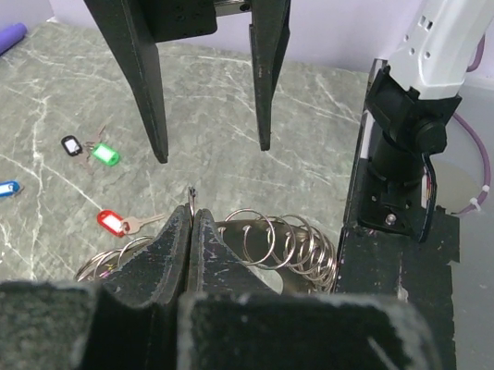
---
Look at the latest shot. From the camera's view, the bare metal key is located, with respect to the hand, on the left.
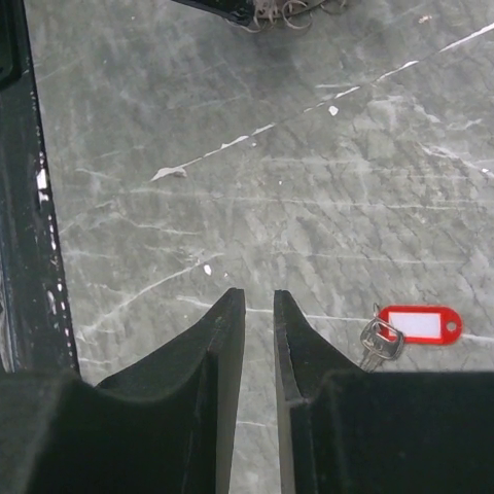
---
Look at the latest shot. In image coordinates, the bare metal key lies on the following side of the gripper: right.
